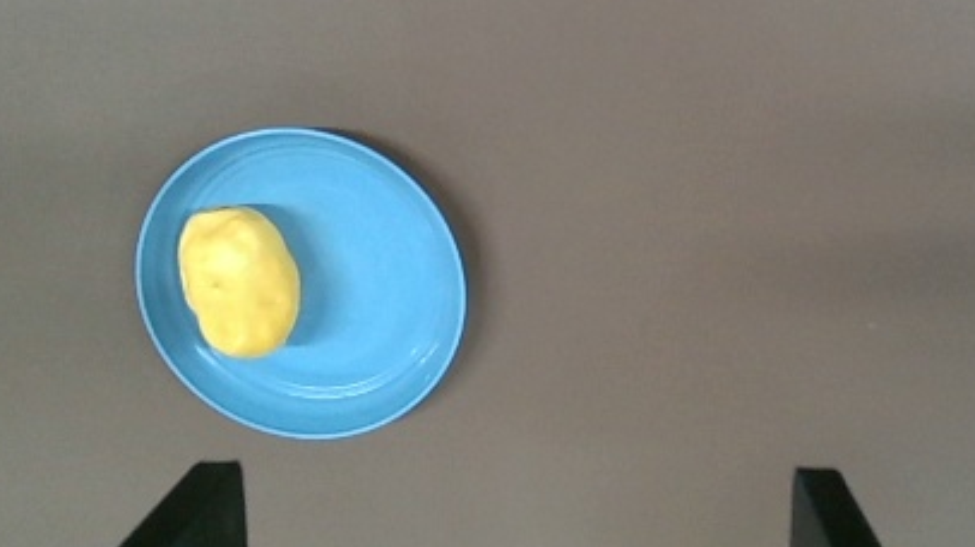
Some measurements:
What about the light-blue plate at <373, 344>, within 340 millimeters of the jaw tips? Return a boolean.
False
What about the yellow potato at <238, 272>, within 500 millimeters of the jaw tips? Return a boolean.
True
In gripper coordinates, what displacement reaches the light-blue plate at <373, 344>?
Left 119 millimeters / down 108 millimeters / forward 404 millimeters
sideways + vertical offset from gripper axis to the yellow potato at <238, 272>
Left 183 millimeters / down 50 millimeters
